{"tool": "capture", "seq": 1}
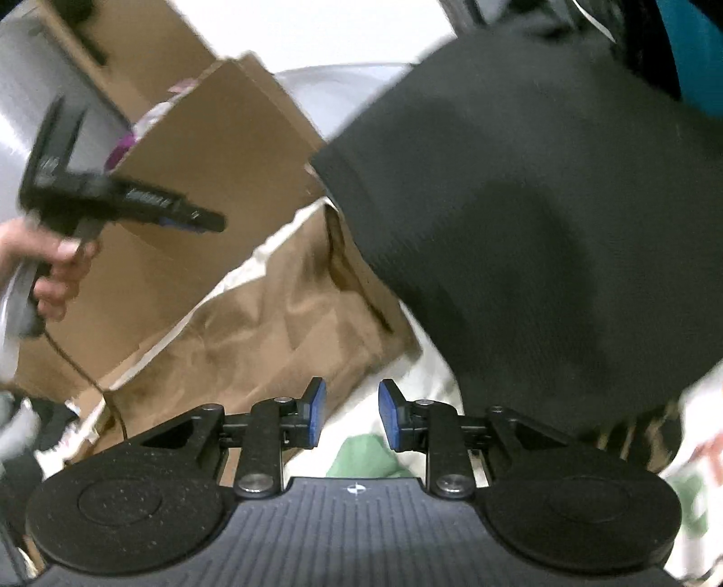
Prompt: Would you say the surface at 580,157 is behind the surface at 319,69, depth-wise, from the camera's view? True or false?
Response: False

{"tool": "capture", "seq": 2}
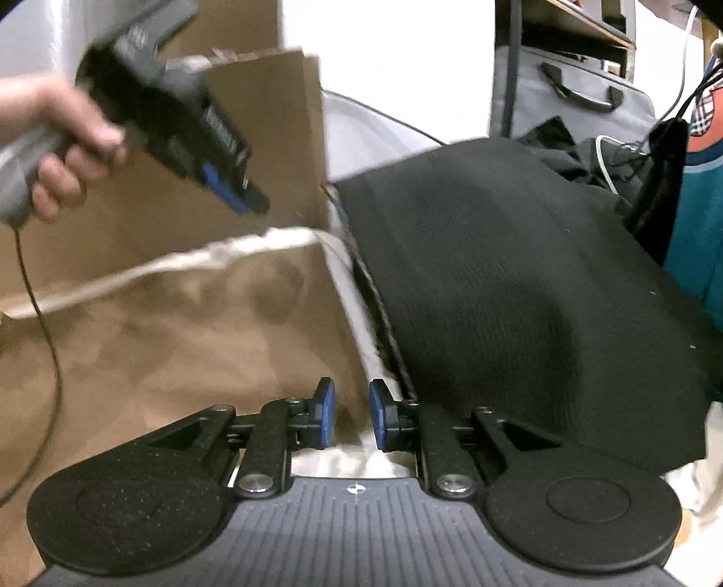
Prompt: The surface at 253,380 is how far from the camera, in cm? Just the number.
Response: 19.4

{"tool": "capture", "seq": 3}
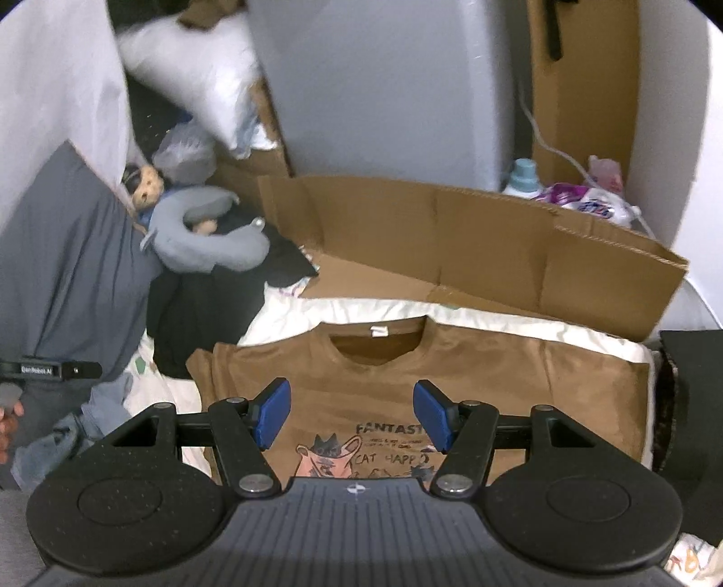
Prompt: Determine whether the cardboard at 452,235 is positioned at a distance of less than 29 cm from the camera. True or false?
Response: False

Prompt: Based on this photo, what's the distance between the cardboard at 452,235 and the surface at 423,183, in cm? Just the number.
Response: 10.8

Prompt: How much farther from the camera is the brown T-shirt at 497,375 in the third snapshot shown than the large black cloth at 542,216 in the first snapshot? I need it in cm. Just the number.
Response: 35.8

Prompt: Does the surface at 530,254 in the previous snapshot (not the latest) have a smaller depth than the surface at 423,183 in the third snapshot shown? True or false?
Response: True

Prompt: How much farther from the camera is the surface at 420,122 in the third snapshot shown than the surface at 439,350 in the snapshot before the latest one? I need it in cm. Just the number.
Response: 38.4

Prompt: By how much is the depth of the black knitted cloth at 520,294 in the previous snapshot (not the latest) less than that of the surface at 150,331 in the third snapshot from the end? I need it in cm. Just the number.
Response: 32.5

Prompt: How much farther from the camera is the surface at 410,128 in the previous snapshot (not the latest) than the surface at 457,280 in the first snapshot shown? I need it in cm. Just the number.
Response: 18.9

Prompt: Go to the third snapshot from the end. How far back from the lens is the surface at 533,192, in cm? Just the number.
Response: 13.3

